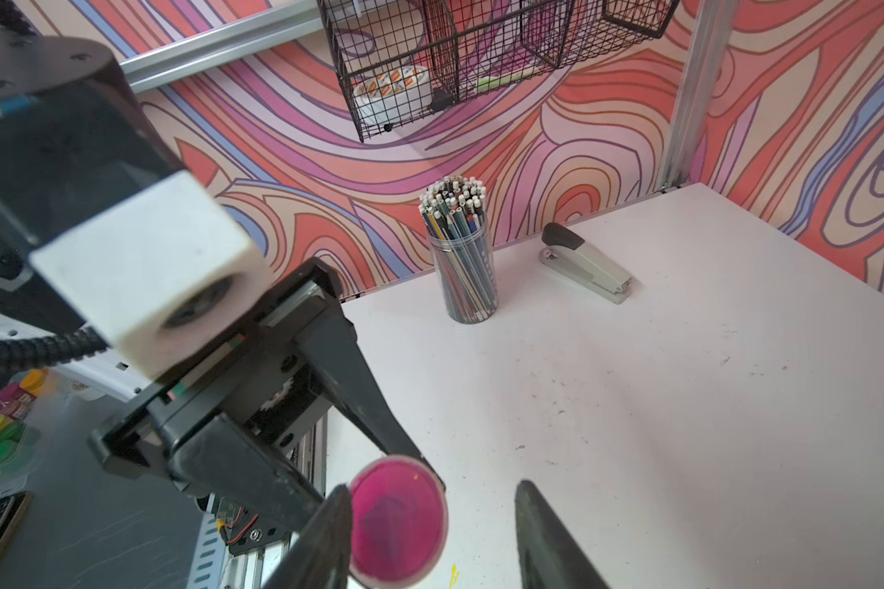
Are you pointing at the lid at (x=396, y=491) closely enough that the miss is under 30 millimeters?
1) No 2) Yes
2
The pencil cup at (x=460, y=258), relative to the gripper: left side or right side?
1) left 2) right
2
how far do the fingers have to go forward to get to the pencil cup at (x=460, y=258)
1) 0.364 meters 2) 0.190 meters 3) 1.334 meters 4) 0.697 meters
1
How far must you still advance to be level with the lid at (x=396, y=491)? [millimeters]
7 millimeters
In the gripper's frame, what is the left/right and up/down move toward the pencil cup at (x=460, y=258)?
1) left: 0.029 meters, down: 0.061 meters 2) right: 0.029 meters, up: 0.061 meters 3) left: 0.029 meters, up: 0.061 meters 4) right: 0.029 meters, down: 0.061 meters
4
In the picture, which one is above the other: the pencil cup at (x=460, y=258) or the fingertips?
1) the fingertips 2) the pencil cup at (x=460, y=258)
2
